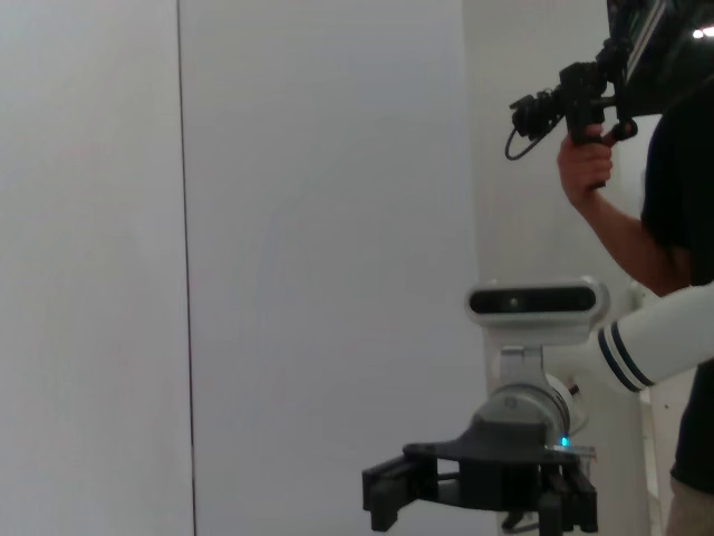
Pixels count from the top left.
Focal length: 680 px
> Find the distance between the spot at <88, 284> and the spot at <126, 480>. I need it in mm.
approximately 215 millimeters
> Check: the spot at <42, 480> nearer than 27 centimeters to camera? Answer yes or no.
no
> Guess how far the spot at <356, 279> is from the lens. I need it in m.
approximately 0.850 meters
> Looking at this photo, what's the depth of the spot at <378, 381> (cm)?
approximately 83.5 centimeters
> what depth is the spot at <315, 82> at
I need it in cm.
approximately 87.8 centimeters
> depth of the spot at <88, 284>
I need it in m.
approximately 0.696 meters
